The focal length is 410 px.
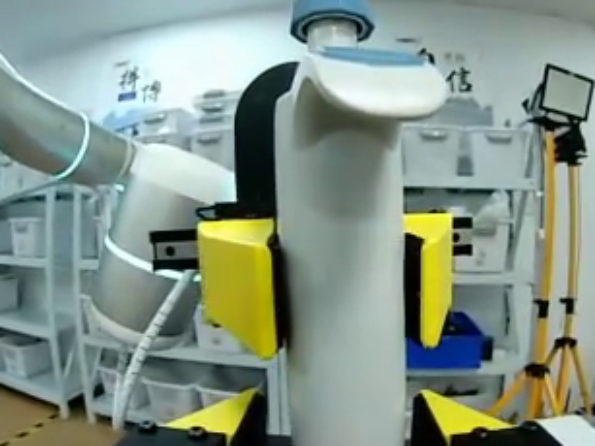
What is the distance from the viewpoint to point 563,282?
1978mm

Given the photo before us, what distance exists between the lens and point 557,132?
65.42 inches

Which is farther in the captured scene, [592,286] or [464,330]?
[592,286]

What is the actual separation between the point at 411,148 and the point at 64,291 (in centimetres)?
235.7

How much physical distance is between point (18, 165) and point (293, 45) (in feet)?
6.475

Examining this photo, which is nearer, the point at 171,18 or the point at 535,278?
the point at 535,278

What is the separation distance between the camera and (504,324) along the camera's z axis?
6.687ft

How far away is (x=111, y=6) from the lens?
232.9 centimetres

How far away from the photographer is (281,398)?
1.791 m

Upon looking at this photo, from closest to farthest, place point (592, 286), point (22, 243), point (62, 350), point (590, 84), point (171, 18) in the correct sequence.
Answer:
1. point (590, 84)
2. point (592, 286)
3. point (22, 243)
4. point (62, 350)
5. point (171, 18)

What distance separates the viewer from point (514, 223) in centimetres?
195.2

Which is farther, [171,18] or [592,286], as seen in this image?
[171,18]

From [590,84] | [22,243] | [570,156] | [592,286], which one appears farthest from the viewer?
[22,243]

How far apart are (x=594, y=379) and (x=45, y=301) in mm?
3839

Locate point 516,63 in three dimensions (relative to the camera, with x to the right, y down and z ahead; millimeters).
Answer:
(1326, -1022, 2142)

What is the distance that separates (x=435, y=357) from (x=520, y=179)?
87.0cm

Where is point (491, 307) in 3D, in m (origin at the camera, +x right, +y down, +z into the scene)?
(1.082, 0.468, 2.079)

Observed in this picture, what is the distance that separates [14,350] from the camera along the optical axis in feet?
7.274

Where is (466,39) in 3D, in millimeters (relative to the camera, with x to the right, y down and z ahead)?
(1013, -1159, 2209)

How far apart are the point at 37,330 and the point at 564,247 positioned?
321.3 cm

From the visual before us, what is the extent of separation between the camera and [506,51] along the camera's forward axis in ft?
7.078

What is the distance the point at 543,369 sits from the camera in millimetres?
1418

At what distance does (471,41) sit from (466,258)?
1.462 meters
